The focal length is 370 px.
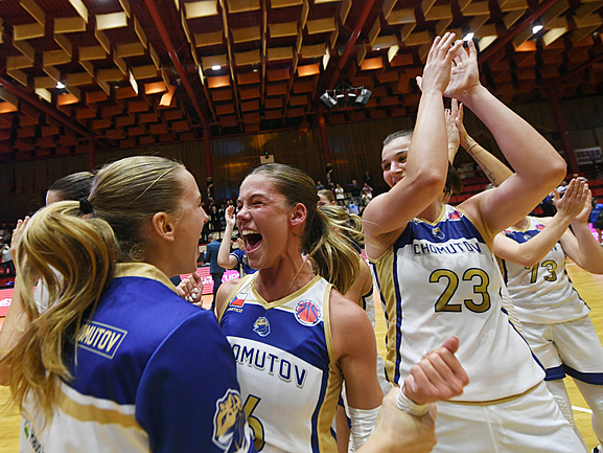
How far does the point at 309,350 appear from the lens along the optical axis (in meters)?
1.10

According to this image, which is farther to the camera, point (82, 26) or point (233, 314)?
point (82, 26)

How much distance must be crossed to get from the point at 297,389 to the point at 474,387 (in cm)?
65

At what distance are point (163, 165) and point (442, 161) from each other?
81 centimetres

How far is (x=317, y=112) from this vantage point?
15.5 m

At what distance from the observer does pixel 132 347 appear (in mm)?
643

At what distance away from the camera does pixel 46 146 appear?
14.7 metres

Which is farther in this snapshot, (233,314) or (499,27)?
(499,27)

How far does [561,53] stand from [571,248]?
45.4 feet

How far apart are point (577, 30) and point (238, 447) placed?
46.9ft

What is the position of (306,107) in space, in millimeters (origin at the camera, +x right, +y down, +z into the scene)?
(213, -4802, 14889)

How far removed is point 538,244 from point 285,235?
1244 mm

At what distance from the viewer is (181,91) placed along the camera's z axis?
12.7m

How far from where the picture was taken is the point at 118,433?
25.0 inches

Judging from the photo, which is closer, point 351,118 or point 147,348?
point 147,348

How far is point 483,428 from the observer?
48.8 inches

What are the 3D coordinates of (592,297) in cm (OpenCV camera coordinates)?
(456, 111, 574)

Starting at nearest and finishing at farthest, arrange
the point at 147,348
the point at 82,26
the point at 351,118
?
the point at 147,348
the point at 82,26
the point at 351,118

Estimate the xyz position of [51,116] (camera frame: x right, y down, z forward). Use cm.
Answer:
(-845, -371, 1261)

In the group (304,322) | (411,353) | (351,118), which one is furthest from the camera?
(351,118)

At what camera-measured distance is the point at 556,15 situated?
9.28 m

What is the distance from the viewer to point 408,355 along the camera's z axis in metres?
1.41

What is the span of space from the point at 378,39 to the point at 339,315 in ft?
34.1
